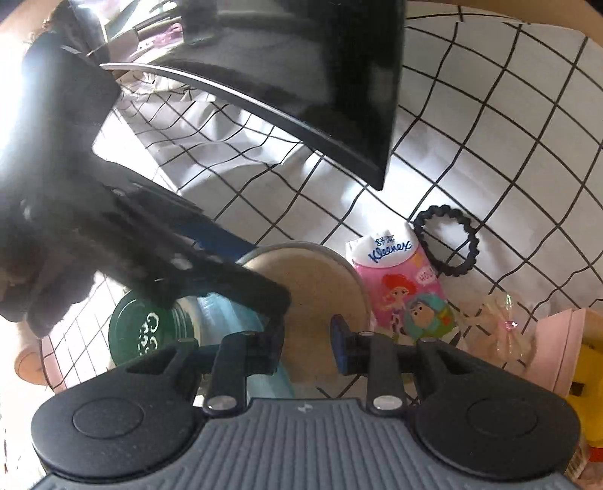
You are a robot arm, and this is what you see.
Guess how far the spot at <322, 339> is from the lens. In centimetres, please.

14.9

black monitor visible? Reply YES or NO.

YES

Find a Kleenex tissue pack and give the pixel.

<396, 287>

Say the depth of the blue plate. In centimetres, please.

no blue plate visible

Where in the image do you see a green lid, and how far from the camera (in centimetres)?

<140, 332>, 15.7 cm

